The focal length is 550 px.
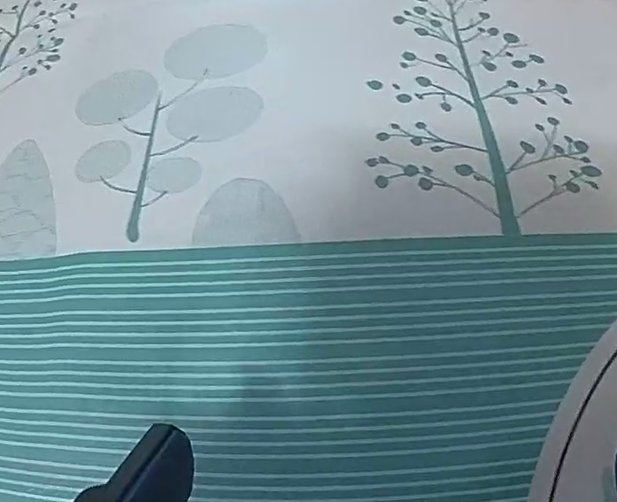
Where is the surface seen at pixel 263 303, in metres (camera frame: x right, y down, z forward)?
(-0.014, 0.016, 0.168)

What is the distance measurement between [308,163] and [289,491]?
0.353 feet

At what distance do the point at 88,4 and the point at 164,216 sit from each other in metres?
0.149

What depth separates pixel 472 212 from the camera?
173 millimetres

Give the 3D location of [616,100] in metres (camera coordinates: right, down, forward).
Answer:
(0.122, -0.063, 0.188)

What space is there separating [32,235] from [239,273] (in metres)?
0.087

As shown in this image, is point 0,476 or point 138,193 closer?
point 0,476

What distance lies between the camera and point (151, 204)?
18.8 cm

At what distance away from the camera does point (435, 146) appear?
0.609 ft

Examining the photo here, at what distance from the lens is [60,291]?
0.584 feet

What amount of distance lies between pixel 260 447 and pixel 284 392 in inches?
0.69

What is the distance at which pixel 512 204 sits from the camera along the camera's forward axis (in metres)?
0.173

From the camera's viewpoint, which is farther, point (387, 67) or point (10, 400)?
point (387, 67)

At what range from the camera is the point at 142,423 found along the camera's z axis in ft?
0.511

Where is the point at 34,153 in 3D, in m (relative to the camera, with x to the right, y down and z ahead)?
(-0.117, -0.041, 0.207)

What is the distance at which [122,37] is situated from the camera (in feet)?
0.759

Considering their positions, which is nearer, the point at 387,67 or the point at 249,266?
the point at 249,266

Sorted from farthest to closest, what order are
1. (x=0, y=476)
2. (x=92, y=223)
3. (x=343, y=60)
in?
(x=343, y=60), (x=92, y=223), (x=0, y=476)

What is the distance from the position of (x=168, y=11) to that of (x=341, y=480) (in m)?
0.214

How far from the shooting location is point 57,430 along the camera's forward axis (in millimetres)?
157

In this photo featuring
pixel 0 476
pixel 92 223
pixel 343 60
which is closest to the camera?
pixel 0 476

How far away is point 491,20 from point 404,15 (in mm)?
38

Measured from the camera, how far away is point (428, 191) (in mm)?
178
